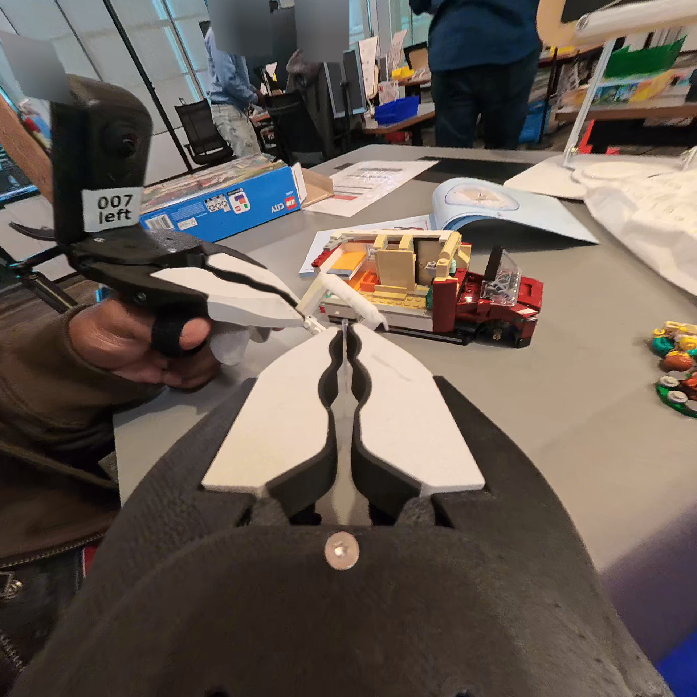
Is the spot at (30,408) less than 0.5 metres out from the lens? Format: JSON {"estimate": true}
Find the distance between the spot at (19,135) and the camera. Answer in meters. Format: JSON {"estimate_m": 1.95}
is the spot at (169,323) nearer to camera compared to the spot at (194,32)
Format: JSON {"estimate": true}
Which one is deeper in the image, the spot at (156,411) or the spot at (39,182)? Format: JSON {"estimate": "spot at (39,182)"}
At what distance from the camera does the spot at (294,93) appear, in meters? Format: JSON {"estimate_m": 1.91}
